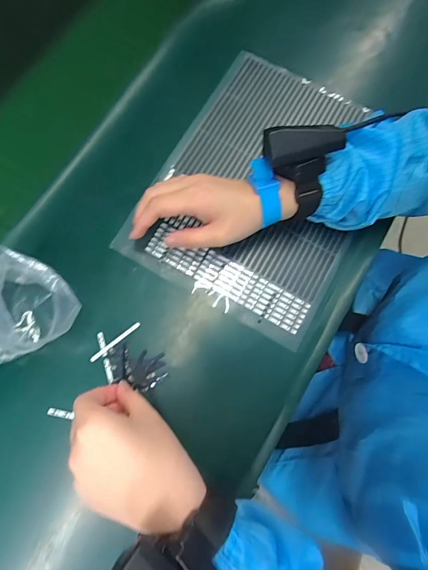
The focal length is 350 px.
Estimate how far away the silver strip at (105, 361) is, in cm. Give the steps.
Edges: (99, 332), (111, 383)
True size ≈ 5.4 cm
Size in the image = √((111 − 99)² + (383 − 332)²) = 52 px
Depth = focal length × true size ÷ size in the image = 350 × 5.4 ÷ 52 = 36.3 cm
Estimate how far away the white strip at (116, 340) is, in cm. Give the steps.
Edges: (90, 362), (138, 322)
True size ≈ 6.5 cm
Size in the image = √((138 − 90)² + (362 − 322)²) = 62 px
Depth = focal length × true size ÷ size in the image = 350 × 6.5 ÷ 62 = 36.7 cm
